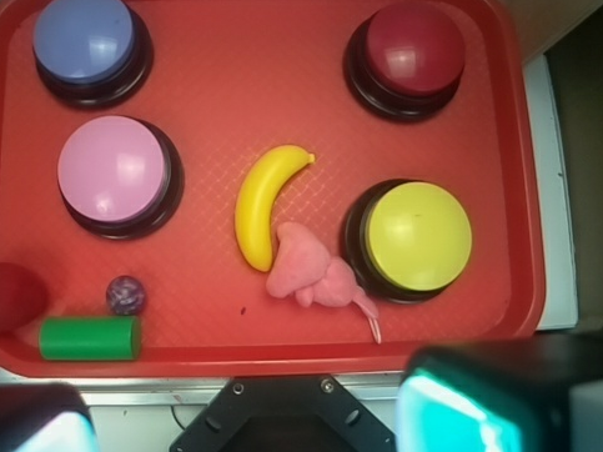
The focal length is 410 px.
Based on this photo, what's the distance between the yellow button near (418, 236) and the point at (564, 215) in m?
Looks like 0.153 metres.
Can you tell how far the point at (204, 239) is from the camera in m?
It's about 0.286 metres away.
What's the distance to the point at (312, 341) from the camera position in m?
Roughly 0.288 metres from the viewpoint.
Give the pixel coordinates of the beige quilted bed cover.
I can't find the beige quilted bed cover in this picture.
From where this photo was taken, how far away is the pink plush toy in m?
The camera is 0.258 metres from the pink plush toy.
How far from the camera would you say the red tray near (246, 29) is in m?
Roughly 0.318 metres.
